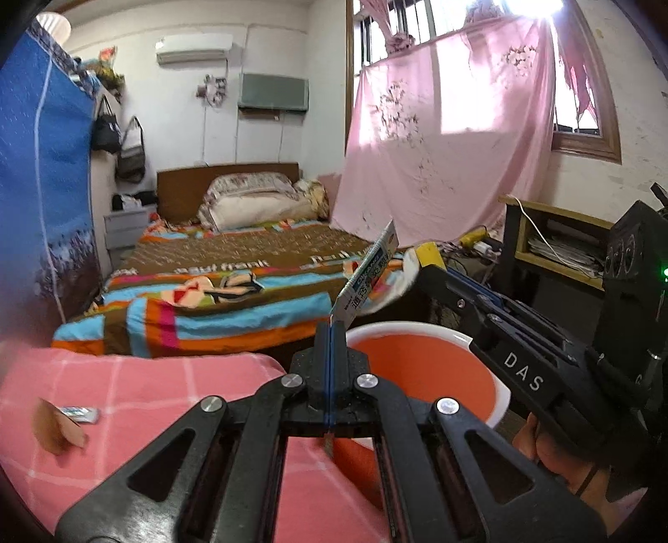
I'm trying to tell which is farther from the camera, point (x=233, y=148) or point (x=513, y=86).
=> point (x=233, y=148)
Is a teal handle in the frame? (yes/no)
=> no
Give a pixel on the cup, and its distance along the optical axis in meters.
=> can't see any cup
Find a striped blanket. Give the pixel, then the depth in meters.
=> (x=217, y=293), 0.64 meters
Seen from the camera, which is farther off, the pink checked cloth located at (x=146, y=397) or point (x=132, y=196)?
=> point (x=132, y=196)
